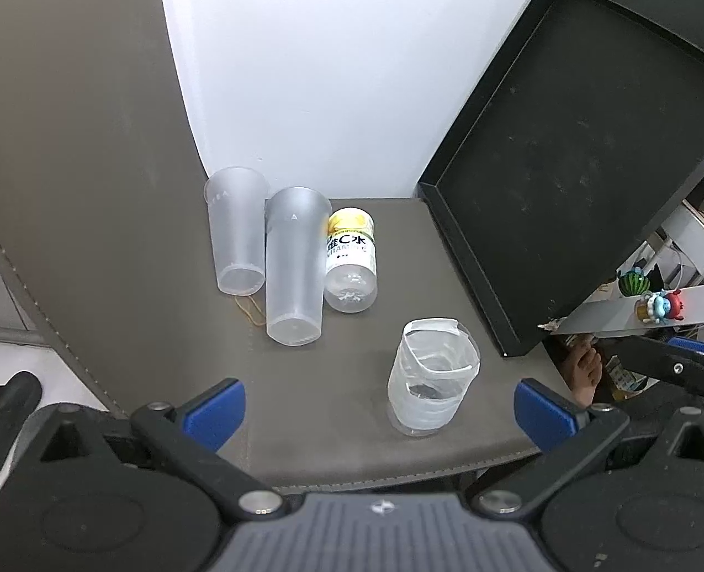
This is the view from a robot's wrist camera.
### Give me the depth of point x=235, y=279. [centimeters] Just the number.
44.0

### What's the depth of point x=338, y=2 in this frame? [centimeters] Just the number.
43.6

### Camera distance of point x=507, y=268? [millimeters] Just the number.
517

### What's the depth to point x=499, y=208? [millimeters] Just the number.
542

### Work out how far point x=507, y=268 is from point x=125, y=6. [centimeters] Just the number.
52.5

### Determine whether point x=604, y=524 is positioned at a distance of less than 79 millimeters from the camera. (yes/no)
yes

